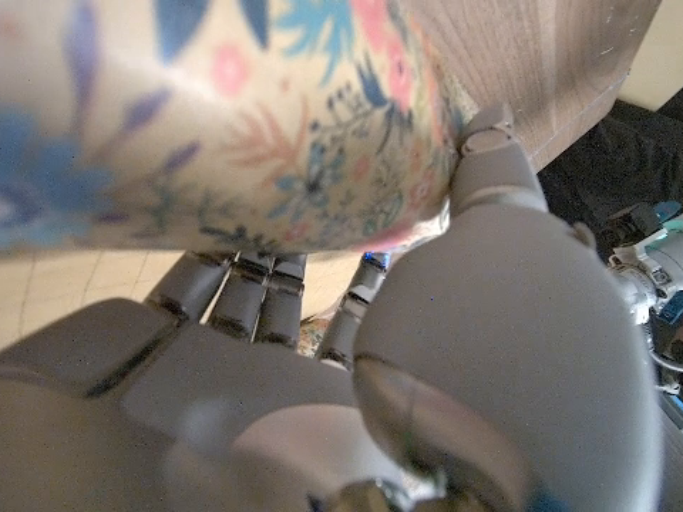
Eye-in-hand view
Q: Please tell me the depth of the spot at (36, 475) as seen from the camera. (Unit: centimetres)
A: 4.0 cm, roughly.
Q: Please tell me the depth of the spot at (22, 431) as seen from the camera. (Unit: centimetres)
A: 4.3 cm, roughly.
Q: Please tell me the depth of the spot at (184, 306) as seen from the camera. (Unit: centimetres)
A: 8.8 cm, roughly.
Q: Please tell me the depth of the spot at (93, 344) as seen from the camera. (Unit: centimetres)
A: 5.7 cm, roughly.
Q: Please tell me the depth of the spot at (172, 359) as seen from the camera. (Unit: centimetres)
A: 6.1 cm, roughly.
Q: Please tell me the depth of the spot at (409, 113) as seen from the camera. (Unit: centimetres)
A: 8.2 cm, roughly.
